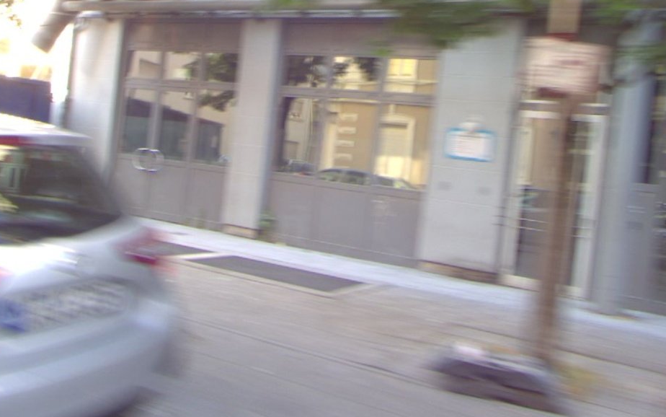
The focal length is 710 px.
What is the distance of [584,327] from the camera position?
7.52m

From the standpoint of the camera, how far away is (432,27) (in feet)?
16.9

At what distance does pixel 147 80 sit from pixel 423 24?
36.2 feet

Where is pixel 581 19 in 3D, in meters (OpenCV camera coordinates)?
(1.76, -1.29, 5.11)

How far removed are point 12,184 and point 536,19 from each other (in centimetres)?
372

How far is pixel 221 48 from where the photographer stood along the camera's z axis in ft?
39.0

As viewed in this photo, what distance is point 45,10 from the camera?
15089 mm

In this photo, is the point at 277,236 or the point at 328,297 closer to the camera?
the point at 328,297

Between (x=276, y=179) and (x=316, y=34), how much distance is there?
2282mm

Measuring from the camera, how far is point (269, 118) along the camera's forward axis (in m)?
11.3

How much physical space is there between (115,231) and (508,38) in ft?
24.9

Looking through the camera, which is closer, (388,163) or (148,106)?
(388,163)

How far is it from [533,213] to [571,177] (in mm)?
8120

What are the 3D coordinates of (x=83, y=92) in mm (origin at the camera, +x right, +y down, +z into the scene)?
(-4756, -2117, 13191)

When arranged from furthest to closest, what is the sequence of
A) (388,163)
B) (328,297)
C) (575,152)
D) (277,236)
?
1. (277,236)
2. (388,163)
3. (328,297)
4. (575,152)

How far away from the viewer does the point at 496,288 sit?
31.2ft

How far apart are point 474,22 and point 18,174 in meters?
3.41

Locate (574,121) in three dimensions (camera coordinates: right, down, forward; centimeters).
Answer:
(174, -61, 523)

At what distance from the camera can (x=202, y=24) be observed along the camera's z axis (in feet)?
39.7

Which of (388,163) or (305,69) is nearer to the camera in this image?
(388,163)

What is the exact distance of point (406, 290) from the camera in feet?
28.2

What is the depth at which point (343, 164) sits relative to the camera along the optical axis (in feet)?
35.7

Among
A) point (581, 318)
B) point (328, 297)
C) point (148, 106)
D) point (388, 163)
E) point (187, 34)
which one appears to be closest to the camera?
point (328, 297)
